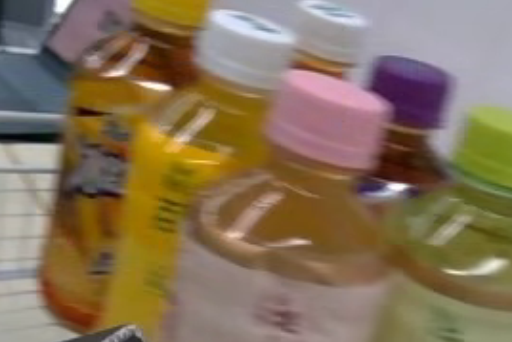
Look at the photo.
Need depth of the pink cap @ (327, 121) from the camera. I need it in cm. 20.1 centimetres
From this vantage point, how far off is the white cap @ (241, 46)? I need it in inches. 9.9 inches
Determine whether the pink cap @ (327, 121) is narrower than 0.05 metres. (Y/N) Y
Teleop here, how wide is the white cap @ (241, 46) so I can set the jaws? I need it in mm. 32 millimetres
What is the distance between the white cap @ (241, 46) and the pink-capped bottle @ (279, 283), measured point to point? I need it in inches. 3.7 inches
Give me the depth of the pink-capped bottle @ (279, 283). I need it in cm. 20.3 centimetres
